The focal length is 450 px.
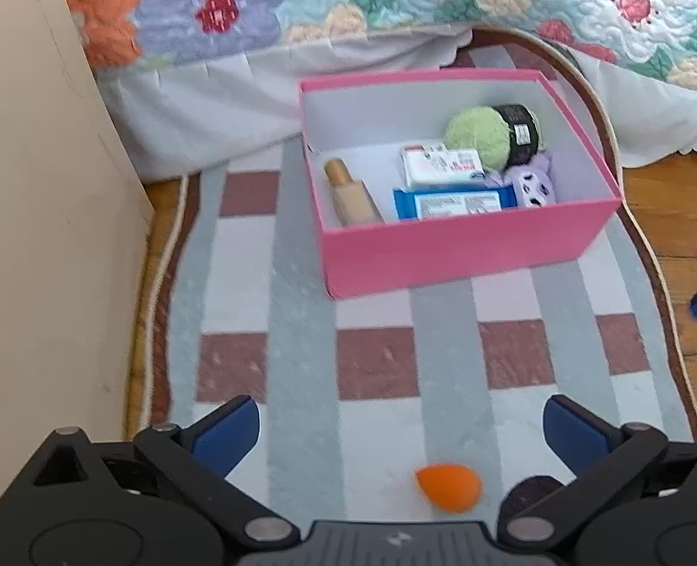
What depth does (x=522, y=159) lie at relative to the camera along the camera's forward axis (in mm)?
468

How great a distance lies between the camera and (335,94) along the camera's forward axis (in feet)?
1.45

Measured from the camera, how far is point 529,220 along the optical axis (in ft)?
1.17

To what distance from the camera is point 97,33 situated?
331 millimetres

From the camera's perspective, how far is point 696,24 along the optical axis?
1.011 feet

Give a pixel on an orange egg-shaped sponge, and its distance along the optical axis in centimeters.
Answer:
[448, 485], 30.9 centimeters

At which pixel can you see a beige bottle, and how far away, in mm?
(347, 193), 443 mm

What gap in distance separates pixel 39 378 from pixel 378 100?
0.42 m

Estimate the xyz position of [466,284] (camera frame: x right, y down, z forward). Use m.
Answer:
(0.116, 0.001, 0.430)

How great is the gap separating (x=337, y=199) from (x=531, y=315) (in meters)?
0.23

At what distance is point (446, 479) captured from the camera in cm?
31.2

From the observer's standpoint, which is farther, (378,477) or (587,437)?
(378,477)

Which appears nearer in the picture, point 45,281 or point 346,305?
point 45,281

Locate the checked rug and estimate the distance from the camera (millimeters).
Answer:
[374, 363], 390 millimeters

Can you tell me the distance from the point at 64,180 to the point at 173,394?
8.17 inches

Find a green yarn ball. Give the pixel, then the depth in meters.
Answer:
(479, 133), 0.442 meters

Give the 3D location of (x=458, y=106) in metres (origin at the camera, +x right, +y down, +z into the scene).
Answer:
(0.123, -0.206, 0.479)

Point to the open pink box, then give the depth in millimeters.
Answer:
(469, 250), 385 millimeters

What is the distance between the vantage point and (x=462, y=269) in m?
0.41

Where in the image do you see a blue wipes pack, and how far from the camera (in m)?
[455, 202], 0.426 m

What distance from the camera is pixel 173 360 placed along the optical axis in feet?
1.28

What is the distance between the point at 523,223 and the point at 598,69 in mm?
265

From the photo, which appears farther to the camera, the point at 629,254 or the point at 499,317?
the point at 629,254
